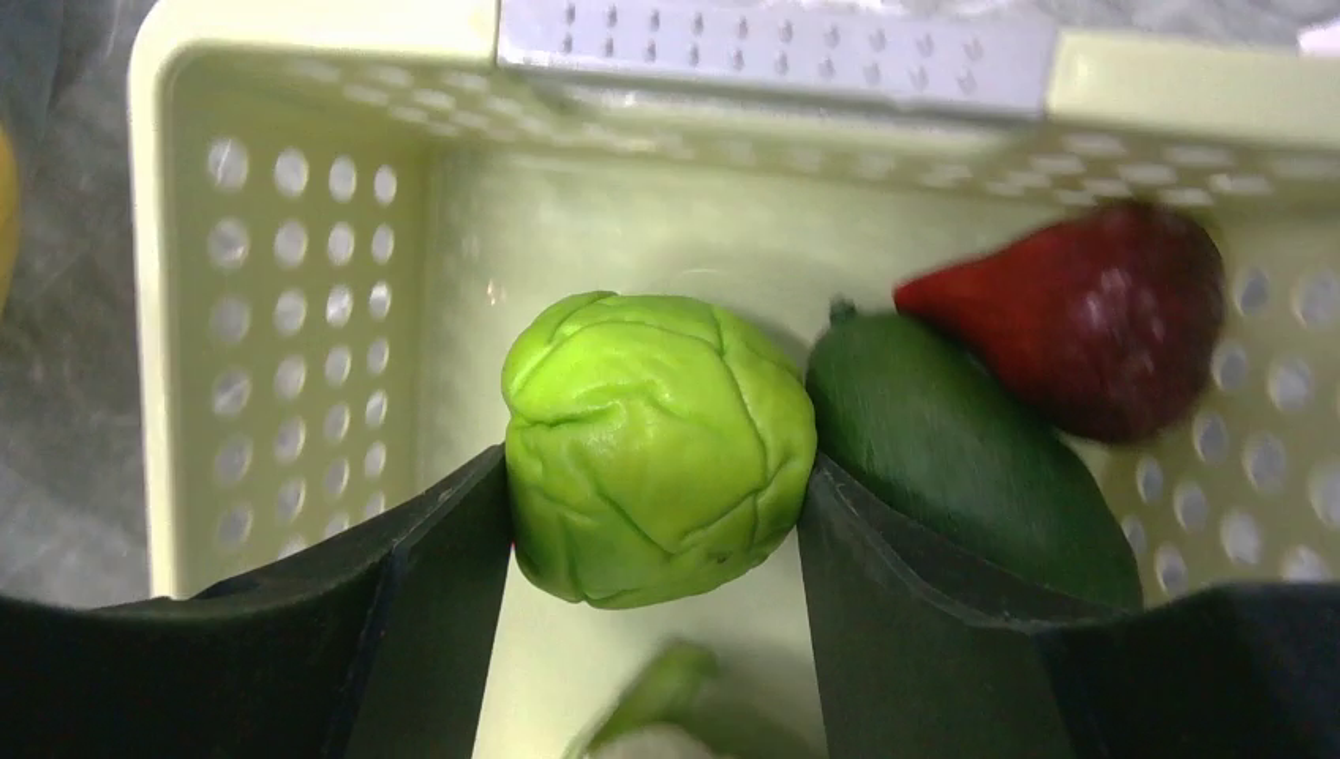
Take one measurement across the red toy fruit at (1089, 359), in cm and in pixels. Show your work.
Actual size: about 4.7 cm
Opposite edges: (1038, 230), (1122, 443)
Size in pixels = sqrt((1122 - 1038)^2 + (443 - 230)^2) = 229 px
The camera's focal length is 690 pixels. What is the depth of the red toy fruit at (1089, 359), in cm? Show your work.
Depth = focal length * actual size / size in pixels = 690 * 4.7 / 229 = 14.2 cm
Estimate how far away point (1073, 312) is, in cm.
13.1
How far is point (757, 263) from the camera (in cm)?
18.2
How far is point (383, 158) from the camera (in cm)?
16.7
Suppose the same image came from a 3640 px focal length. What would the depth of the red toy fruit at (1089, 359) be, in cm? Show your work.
Depth = focal length * actual size / size in pixels = 3640 * 4.7 / 229 = 74.7 cm
